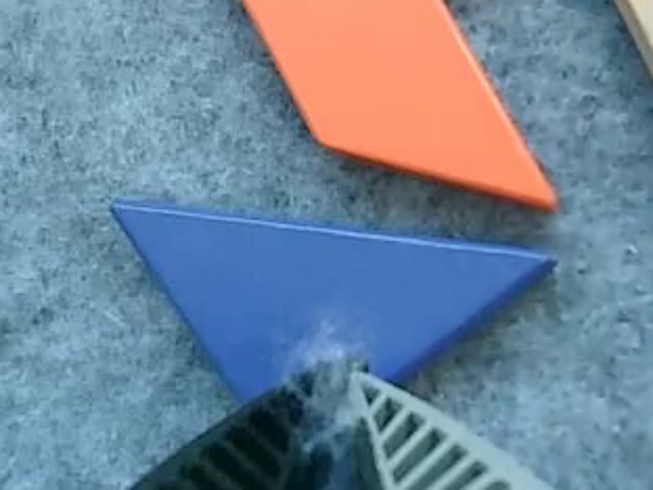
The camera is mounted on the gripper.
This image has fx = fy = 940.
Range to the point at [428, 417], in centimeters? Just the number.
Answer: 10.8
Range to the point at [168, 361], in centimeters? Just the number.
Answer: 14.8
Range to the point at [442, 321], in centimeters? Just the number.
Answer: 12.9
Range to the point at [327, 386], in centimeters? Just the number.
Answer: 12.2
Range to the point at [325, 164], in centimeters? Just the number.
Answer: 14.5
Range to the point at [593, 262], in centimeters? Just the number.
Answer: 13.3
